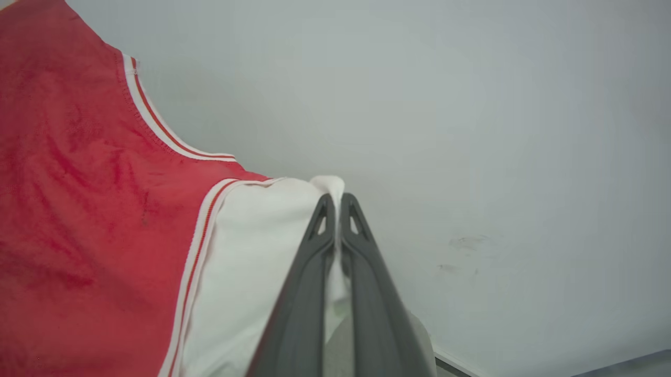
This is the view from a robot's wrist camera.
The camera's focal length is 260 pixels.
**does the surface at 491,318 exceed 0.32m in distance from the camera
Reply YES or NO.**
YES

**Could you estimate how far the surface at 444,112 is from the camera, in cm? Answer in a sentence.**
In this image, the depth of the surface at 444,112 is roughly 44.2cm.

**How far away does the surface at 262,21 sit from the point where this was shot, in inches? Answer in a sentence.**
Relative to the camera, the surface at 262,21 sits at a depth of 17.1in.

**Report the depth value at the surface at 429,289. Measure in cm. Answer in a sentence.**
In this image, the depth of the surface at 429,289 is roughly 68.0cm.

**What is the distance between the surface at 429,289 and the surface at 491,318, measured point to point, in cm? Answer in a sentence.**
From the surface at 429,289 to the surface at 491,318 it is 18.0cm.

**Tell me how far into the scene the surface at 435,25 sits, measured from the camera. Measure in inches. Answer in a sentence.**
The distance from the camera to the surface at 435,25 is 15.0in.

